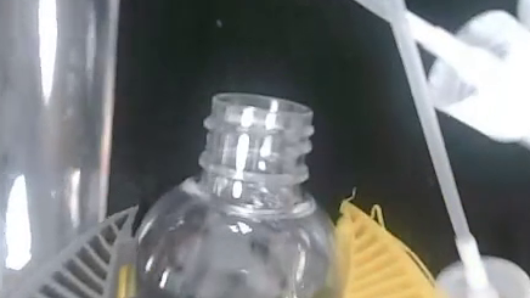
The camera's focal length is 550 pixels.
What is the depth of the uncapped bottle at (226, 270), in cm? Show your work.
Physical size ≈ 4.8 cm
Endpoints: (136, 268), (334, 273)
Size in the image = √((334 − 136)² + (273 − 268)²) = 198 px
Depth = focal length × physical size ÷ size in the image = 550 × 4.8 ÷ 198 = 13.3 cm
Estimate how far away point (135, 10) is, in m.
0.135
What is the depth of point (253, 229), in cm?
12.8
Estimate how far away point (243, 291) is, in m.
0.123
